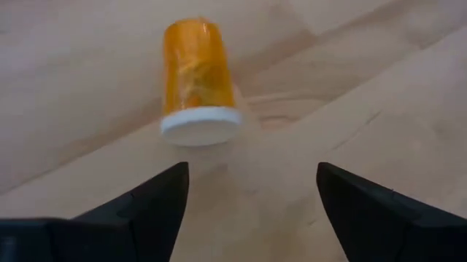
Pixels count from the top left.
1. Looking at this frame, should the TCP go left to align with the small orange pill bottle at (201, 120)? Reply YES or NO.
YES
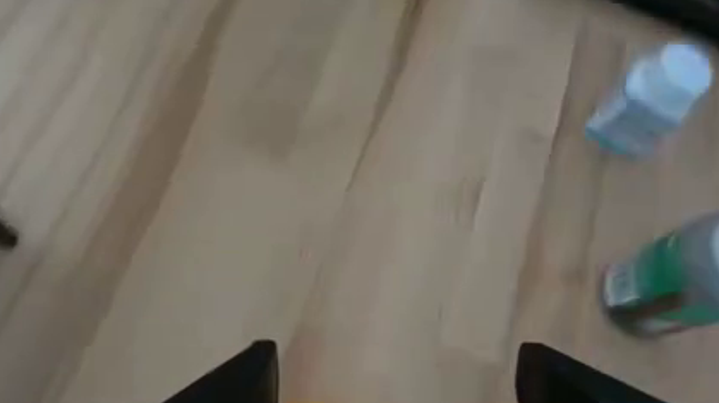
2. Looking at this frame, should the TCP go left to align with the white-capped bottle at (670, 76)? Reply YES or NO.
NO
